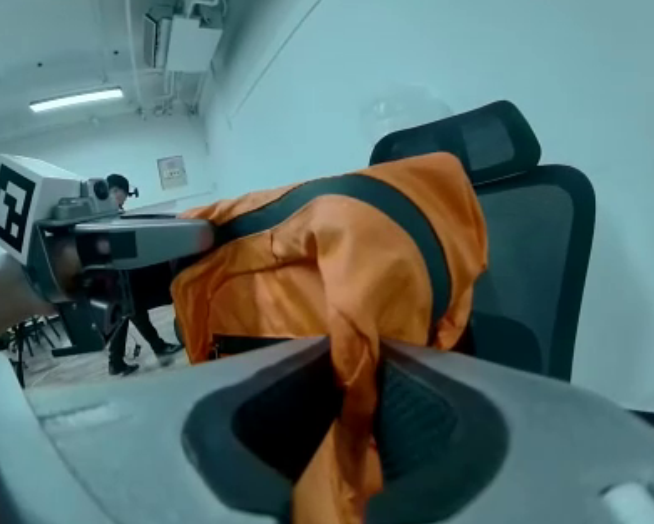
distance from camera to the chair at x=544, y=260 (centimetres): 39.5
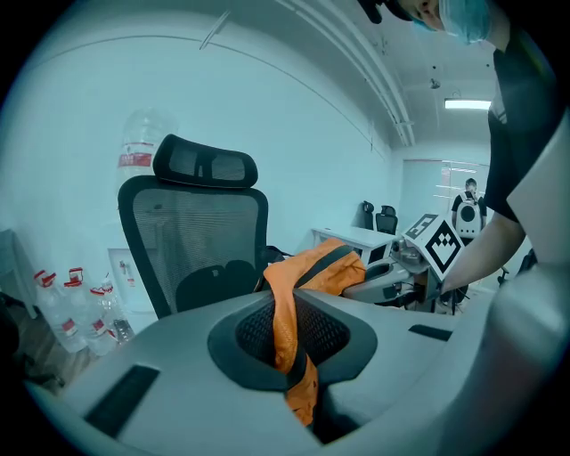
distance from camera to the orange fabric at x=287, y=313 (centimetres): 9.3
